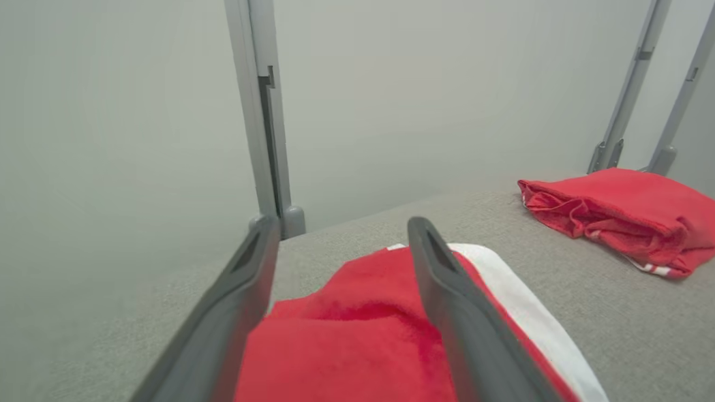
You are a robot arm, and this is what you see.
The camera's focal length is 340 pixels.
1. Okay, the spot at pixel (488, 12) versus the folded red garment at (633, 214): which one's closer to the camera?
folded red garment at (633, 214)
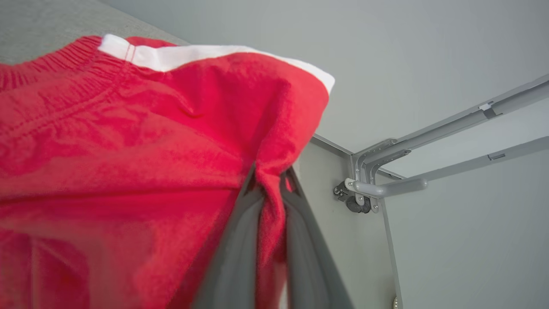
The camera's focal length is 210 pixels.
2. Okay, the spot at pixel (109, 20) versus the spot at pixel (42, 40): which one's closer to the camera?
spot at pixel (42, 40)
